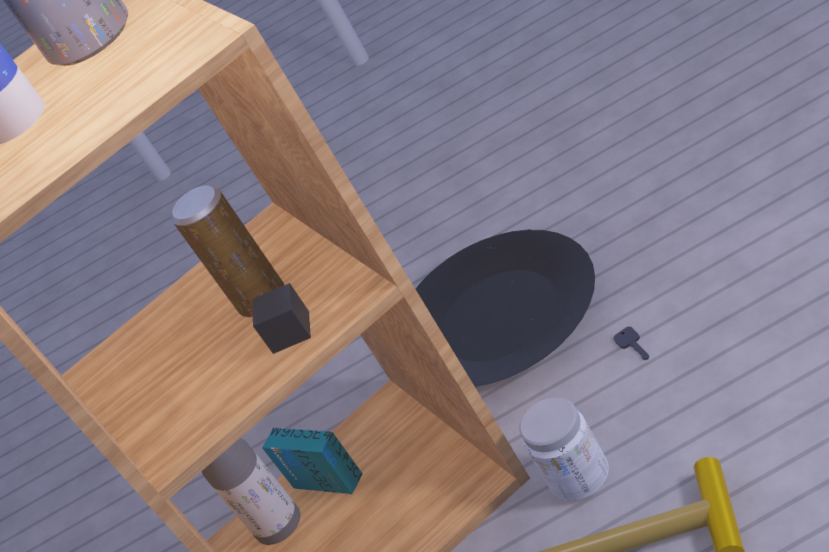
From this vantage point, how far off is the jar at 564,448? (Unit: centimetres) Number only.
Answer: 137
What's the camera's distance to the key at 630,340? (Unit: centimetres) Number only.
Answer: 155
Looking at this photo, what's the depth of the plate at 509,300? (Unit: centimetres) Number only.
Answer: 168
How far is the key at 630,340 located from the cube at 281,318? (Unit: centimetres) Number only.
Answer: 46
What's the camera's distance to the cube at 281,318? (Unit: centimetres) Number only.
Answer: 127
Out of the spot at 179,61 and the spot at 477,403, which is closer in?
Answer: spot at 179,61
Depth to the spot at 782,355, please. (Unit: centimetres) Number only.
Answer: 144
